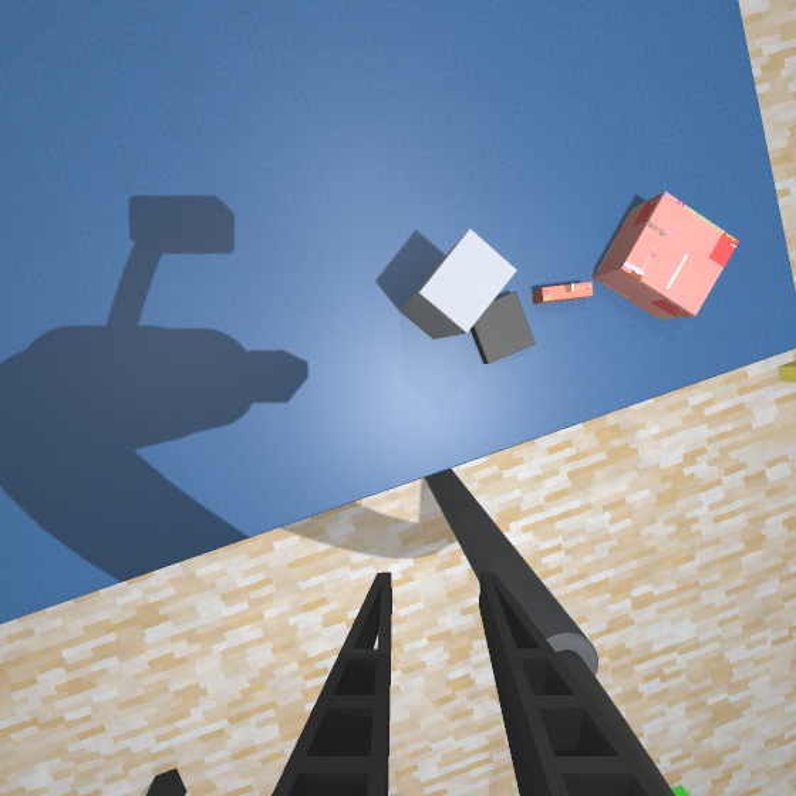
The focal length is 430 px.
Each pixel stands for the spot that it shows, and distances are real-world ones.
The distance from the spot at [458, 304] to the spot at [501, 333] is 6.3 inches.
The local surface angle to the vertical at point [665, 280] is 90°.
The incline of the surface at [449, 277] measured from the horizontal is 0°.
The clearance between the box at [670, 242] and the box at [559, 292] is 0.7 inches.
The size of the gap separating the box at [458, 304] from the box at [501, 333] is 0.3 inches.
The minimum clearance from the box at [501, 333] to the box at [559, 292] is 0.8 inches.
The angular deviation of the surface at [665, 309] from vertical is 0°.
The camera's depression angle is 82°.
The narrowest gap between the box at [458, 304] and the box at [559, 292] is 3.0 inches.
